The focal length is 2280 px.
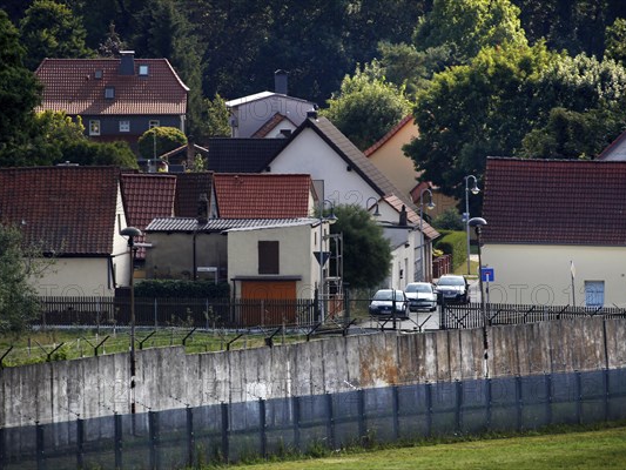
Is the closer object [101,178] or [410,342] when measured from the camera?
[410,342]

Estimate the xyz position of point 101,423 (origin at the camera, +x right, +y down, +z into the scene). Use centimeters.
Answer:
(-448, 400, 4829)

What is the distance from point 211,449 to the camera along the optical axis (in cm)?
5057

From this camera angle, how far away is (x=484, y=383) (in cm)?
5571

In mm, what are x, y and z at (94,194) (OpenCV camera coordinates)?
(-7253, -1345, 75576)

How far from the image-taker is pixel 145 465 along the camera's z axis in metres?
48.8

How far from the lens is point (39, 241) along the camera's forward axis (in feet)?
239

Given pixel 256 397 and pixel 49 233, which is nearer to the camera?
pixel 256 397

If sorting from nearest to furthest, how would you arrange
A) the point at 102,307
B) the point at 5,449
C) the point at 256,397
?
1. the point at 5,449
2. the point at 256,397
3. the point at 102,307

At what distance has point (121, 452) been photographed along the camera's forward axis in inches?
1907

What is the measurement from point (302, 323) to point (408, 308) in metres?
6.19

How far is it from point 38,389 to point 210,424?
495cm

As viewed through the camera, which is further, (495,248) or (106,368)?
(495,248)

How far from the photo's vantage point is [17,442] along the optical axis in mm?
47199

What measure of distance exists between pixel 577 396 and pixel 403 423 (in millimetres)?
5323

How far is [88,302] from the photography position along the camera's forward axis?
2700 inches

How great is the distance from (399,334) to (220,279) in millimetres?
12190

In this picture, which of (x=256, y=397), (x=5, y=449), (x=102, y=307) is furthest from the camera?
(x=102, y=307)

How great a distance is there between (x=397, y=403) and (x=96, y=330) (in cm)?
1307

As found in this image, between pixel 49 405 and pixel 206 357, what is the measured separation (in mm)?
5058

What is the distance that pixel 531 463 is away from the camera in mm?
49429

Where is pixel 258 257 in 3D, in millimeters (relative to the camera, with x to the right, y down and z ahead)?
(-1706, 723, 71878)

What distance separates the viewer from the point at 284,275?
2830 inches
